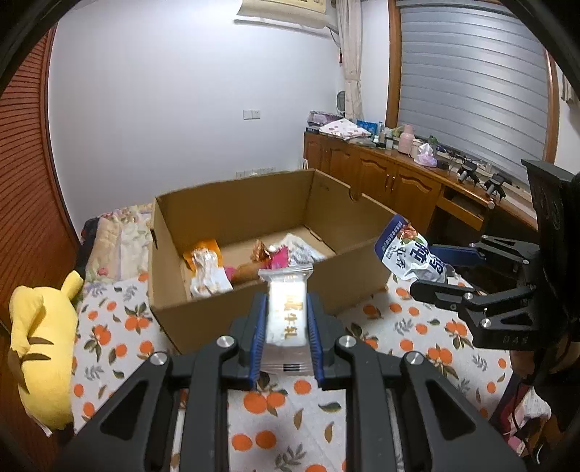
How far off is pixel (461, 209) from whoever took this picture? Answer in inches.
approx. 39.4 in

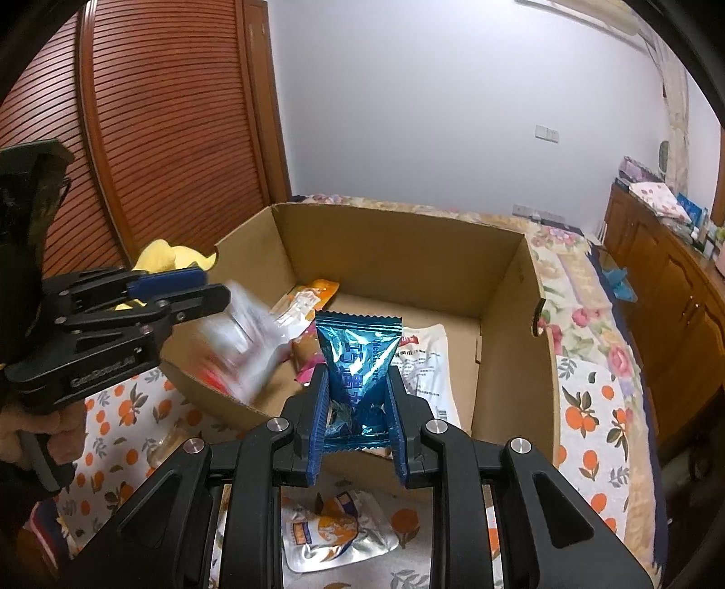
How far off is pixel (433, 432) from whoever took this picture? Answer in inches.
approx. 2.9 in

